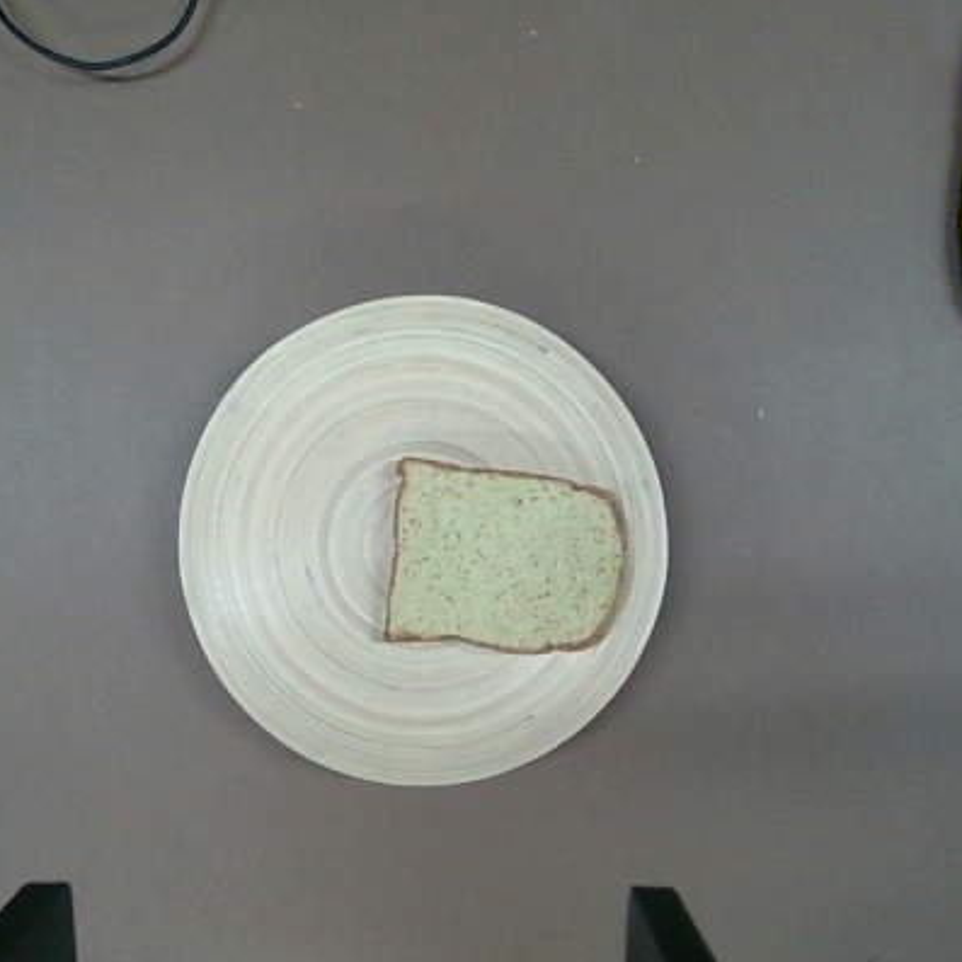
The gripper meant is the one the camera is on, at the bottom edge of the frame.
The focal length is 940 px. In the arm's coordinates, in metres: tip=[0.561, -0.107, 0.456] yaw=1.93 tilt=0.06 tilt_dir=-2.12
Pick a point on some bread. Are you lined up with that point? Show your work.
Bread: at (507, 558)
Spot straight below the gripper: (422, 656)
Error right in the image ≈ 0.055 m
Error up in the image ≈ 0.063 m
Image right, in the arm's axes = (cos(yaw), sin(yaw)) = (cos(1.93), sin(1.93)) = (-0.352, 0.936)
Image up, in the arm's axes = (-sin(yaw), cos(yaw)) = (-0.936, -0.352)
Move = error right · image right + error up · image up = 0.055 · (-0.352, 0.936) + 0.063 · (-0.936, -0.352) = (-0.078, 0.029) m
Target = tip + move = (0.561, -0.107) + (-0.078, 0.029) = (0.483, -0.078) m
Length of the move = √((-0.078)² + 0.029²) = 0.083 m
Lined up (within 0.02 m)? 0.083 ≥ 0.02, so no
